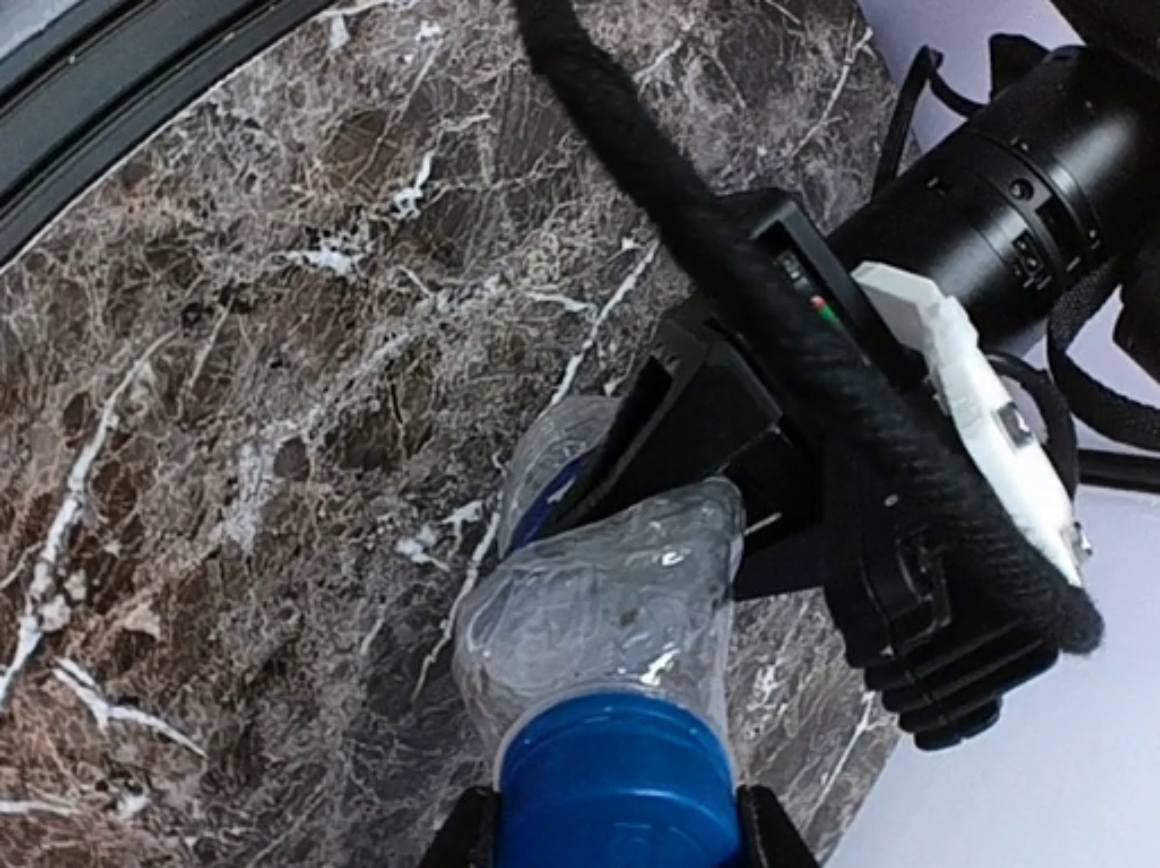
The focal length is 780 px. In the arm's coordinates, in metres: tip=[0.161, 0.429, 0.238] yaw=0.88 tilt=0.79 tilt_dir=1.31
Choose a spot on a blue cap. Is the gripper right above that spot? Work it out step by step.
Blue cap: pixel (620, 844)
Going straight down, the gripper lands at: (618, 822)
Offset right in the picture ≈ -0.008 m
Offset up in the picture ≈ 0.006 m (as if seen from straight overhead; perspective puts the point's pixel below the landing spot)
Picture right, in the arm's axes = (cos(yaw), sin(yaw)) = (cos(0.88), sin(0.88)) = (0.637, 0.771)
Picture up, in the arm's axes = (-sin(yaw), cos(yaw)) = (-0.771, 0.637)
Move = offset right × picture right + offset up × picture up = -0.008 × (0.637, 0.771) + 0.006 × (-0.771, 0.637) = (-0.010, -0.002) m
Target = tip + move = (0.161, 0.429) + (-0.010, -0.002) = (0.151, 0.427) m
Distance to move = √((-0.010)² + (-0.002)²) = 0.010 m
Lined up (within 0.02 m)? 0.010 < 0.02, so yes
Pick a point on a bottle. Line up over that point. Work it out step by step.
Bottle: pixel (584, 767)
Going straight down, the gripper lands at: (618, 822)
Offset right in the picture ≈ -0.007 m
Offset up in the picture ≈ 0.013 m
Picture right, in the arm's axes = (cos(yaw), sin(yaw)) = (cos(0.88), sin(0.88)) = (0.637, 0.771)
Picture up, in the arm's axes = (-sin(yaw), cos(yaw)) = (-0.771, 0.637)
Move = offset right × picture right + offset up × picture up = -0.007 × (0.637, 0.771) + 0.013 × (-0.771, 0.637) = (-0.014, 0.003) m
Target = tip + move = (0.161, 0.429) + (-0.014, 0.003) = (0.147, 0.432) m
Distance to move = √((-0.014)² + 0.003²) = 0.014 m
Lined up before the move (within 0.02 m)? 0.014 < 0.02, so yes
